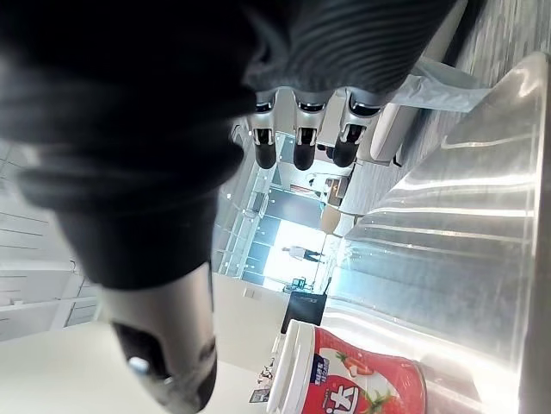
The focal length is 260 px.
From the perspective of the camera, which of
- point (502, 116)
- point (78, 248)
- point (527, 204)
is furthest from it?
point (502, 116)

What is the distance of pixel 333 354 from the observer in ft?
0.473

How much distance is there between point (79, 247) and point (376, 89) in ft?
0.342

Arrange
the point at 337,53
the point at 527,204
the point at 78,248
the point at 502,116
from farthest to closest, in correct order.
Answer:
the point at 502,116 > the point at 527,204 > the point at 337,53 > the point at 78,248

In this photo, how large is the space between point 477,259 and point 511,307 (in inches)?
1.49

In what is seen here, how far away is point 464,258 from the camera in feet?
0.515

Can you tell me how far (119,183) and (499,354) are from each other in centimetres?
15.8

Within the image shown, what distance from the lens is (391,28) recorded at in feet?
0.227

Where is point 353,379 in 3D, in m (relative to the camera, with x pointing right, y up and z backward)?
(0.045, -0.085, -0.137)

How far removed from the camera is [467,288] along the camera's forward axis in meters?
0.146

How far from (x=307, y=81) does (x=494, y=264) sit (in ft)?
0.426

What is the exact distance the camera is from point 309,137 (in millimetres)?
174

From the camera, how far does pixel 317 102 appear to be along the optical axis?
12.9cm

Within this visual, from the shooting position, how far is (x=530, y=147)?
13.0 cm

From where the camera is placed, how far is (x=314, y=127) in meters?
0.165

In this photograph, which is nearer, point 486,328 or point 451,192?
point 486,328

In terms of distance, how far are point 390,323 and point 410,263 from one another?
0.057 m

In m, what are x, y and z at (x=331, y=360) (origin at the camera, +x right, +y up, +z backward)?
(0.035, -0.077, -0.141)

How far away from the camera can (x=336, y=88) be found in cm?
9.4

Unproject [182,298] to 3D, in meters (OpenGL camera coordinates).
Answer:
(-0.021, -0.020, -0.064)

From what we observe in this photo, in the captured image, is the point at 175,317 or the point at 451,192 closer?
the point at 175,317

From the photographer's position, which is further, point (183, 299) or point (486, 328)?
point (486, 328)

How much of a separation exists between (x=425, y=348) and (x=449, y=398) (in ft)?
0.134
